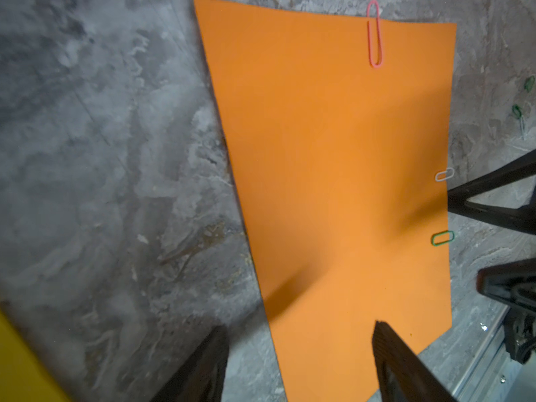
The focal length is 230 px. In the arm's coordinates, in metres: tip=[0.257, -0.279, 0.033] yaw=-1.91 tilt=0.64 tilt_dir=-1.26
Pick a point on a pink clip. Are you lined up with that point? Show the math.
Pink clip: at (375, 35)
Where the gripper would land if lowered straight down: (282, 312)
Gap right in the picture ≈ 0.053 m
Gap up in the picture ≈ 0.132 m
Picture right, in the arm's axes = (cos(yaw), sin(yaw)) = (cos(-1.91), sin(-1.91)) = (-0.333, -0.943)
Picture up, in the arm's axes = (-sin(yaw), cos(yaw)) = (0.943, -0.333)
Move = gap right * picture right + gap up * picture up = 0.053 * (-0.333, -0.943) + 0.132 * (0.943, -0.333) = (0.107, -0.094) m
New position = tip + move = (0.257, -0.279) + (0.107, -0.094) = (0.364, -0.373) m
Distance to move = sqrt(0.107^2 + (-0.094)^2) = 0.142 m
Lined up (within 0.02 m)? 0.142 >= 0.02, so no
